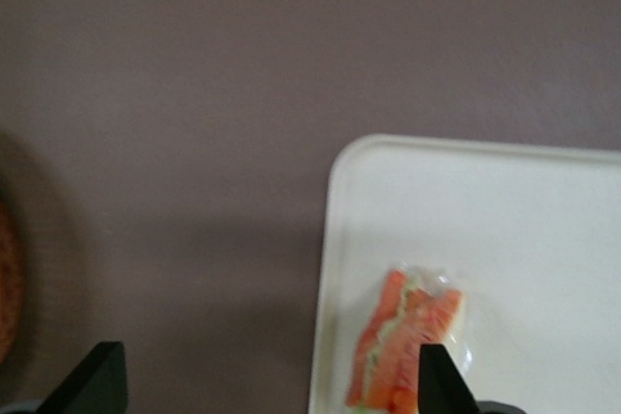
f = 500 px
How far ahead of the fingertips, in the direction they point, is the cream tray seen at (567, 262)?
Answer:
Around 14.8cm
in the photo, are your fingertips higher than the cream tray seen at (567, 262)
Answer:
No
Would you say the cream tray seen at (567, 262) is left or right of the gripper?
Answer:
Right
